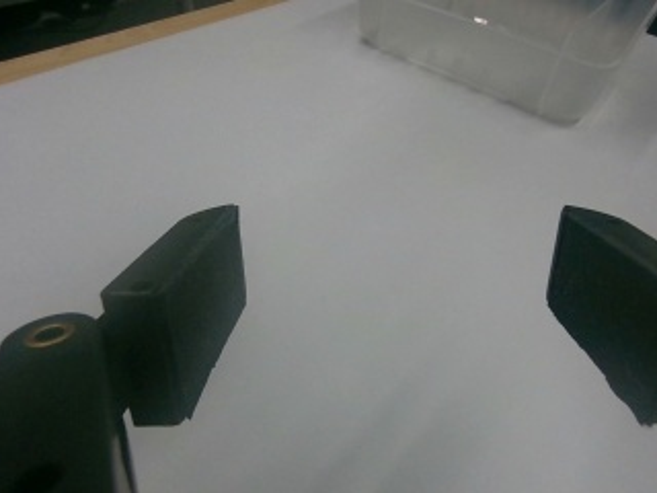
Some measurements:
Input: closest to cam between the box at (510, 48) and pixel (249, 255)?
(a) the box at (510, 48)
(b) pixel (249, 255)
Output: (b)
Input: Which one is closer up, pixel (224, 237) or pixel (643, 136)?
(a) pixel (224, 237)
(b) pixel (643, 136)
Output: (a)
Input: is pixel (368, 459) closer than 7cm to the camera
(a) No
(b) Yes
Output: (a)
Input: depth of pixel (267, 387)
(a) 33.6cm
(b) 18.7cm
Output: (b)
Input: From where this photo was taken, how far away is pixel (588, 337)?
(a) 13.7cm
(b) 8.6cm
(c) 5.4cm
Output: (b)
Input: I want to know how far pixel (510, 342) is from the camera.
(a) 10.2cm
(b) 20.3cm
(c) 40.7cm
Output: (b)
